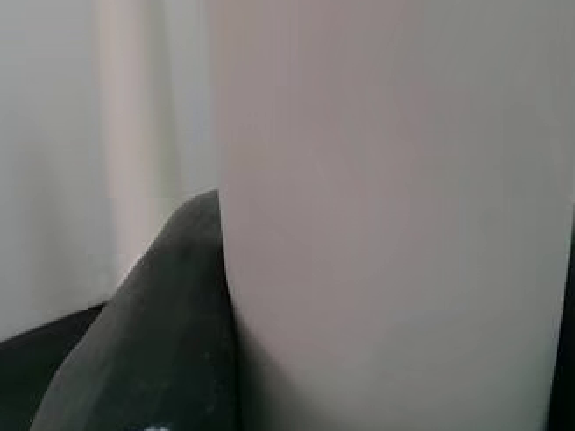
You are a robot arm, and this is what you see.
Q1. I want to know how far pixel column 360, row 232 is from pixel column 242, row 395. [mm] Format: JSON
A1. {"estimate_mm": 23}

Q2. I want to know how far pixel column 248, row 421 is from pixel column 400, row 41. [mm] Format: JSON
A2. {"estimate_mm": 40}

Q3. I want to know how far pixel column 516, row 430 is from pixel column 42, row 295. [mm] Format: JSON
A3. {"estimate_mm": 461}

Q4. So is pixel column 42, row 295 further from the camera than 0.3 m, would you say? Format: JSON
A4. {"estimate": true}

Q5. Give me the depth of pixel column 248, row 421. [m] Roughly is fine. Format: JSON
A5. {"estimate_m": 0.07}

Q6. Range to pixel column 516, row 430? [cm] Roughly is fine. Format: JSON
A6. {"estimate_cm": 6}

